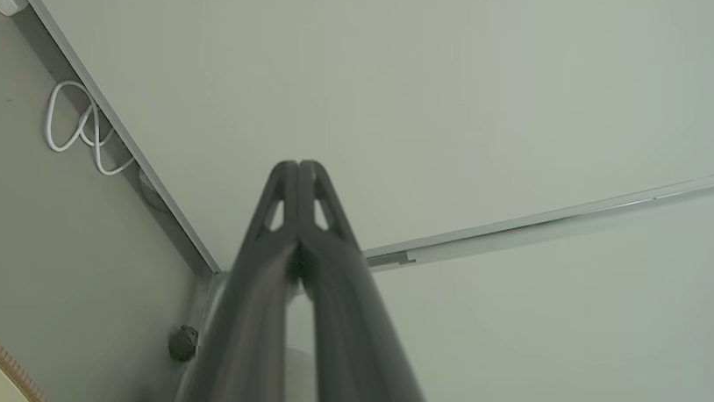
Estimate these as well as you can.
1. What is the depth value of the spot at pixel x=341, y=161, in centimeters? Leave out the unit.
80.3
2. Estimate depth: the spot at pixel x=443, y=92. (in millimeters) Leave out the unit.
722
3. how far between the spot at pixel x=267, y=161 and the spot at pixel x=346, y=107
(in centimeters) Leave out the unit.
18.5
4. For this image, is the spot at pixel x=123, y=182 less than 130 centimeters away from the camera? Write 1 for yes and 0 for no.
1
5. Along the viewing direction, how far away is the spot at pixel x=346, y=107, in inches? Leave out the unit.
28.7
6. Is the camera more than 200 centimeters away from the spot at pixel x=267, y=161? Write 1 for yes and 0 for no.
0
